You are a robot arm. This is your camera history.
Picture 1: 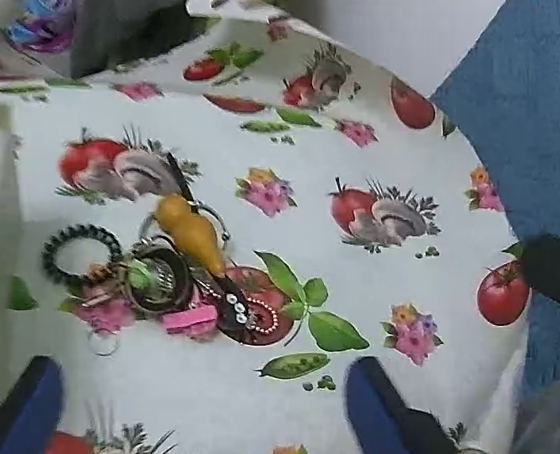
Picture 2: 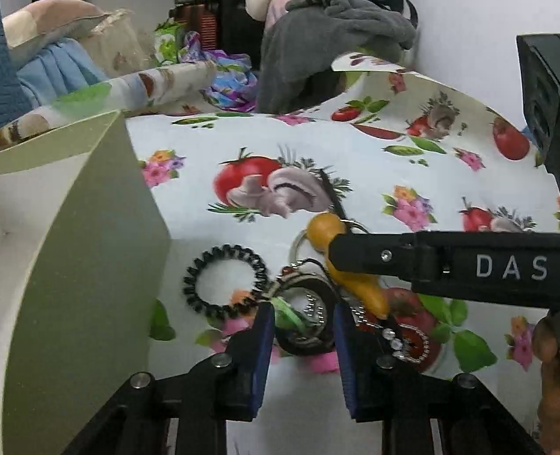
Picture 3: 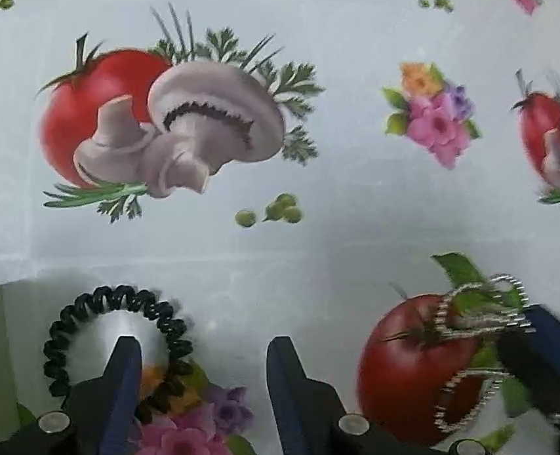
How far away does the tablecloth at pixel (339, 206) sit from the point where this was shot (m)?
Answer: 0.161
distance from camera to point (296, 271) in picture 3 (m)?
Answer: 0.152
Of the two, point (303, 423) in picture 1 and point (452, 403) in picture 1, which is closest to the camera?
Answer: point (303, 423) in picture 1
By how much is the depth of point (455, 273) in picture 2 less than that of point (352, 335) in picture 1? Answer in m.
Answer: 0.311
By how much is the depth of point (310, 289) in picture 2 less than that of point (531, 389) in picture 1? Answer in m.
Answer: 0.259
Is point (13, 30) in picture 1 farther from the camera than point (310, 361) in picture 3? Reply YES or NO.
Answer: YES.
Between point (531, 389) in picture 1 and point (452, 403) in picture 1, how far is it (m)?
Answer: 0.123
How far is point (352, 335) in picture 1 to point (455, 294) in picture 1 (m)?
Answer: 0.119
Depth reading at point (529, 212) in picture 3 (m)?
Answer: 0.188
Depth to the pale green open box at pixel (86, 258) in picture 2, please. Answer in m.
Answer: 0.085
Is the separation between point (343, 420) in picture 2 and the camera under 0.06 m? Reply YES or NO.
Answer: NO.
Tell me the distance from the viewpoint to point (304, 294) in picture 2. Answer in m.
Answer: 0.158
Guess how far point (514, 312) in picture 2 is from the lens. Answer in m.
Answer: 0.173
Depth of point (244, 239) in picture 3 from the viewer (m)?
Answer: 0.149
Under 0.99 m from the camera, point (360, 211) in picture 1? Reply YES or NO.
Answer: YES.
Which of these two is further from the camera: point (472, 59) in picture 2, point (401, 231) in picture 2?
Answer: point (472, 59) in picture 2
